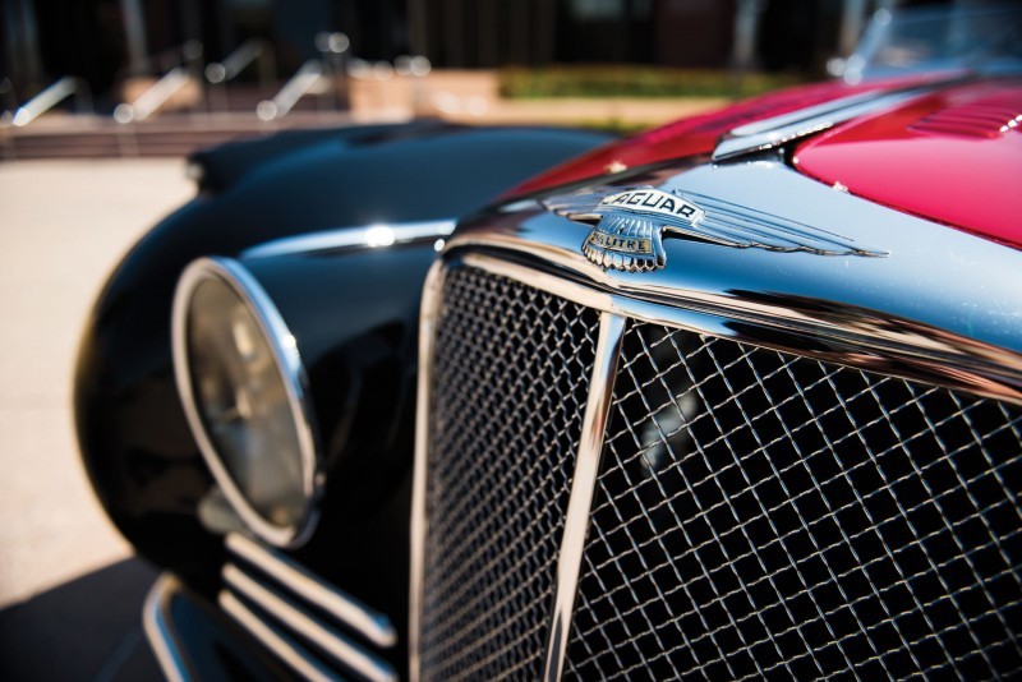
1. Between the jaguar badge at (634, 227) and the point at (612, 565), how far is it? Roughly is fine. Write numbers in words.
eighteen centimetres
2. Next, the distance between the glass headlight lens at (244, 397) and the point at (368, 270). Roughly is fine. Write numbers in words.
twelve centimetres
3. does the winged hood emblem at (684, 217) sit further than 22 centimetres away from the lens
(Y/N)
Y
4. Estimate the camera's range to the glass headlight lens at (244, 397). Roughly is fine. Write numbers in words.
seventy centimetres
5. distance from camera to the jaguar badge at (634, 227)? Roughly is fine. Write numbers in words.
fifty-three centimetres
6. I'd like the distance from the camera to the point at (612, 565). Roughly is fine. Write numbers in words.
fifty-seven centimetres
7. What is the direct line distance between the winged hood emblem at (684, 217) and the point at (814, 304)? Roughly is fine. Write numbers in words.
eight centimetres
